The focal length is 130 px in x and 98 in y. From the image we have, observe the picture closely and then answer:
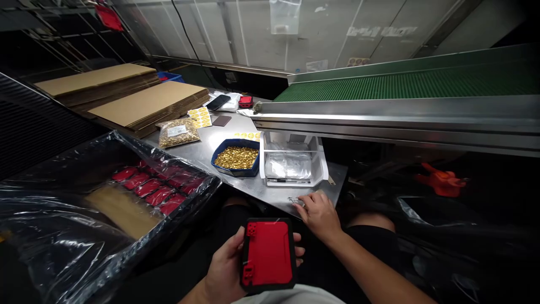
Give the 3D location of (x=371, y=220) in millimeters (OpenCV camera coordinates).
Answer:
(316, 278, 396)

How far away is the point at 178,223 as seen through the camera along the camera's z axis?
34.7cm

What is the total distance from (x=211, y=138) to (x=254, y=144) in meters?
0.25

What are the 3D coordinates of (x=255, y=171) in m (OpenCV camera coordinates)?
(-0.042, 0.087, 0.437)

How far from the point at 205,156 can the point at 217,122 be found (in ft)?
0.90

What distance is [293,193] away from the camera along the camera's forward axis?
1.430 feet

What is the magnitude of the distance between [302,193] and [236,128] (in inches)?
19.59

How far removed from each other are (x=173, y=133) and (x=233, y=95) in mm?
447

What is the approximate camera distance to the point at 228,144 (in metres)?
0.51

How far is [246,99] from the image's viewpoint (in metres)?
0.76

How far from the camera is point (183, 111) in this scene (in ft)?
2.41

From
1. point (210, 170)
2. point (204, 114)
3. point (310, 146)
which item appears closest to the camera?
point (210, 170)

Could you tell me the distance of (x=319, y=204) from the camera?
323 mm

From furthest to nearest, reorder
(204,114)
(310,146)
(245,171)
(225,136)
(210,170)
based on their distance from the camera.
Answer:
1. (204,114)
2. (225,136)
3. (310,146)
4. (210,170)
5. (245,171)

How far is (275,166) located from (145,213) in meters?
0.54

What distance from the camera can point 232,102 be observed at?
2.443ft

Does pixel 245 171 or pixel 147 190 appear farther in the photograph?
pixel 147 190

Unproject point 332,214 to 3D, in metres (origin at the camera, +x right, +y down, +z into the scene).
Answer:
(0.153, 0.197, 0.308)

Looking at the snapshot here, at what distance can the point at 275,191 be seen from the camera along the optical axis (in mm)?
442

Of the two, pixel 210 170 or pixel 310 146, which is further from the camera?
pixel 310 146

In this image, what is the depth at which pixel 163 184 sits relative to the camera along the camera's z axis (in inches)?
22.24

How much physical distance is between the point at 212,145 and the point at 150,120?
1.188ft

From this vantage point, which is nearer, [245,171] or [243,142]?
[245,171]
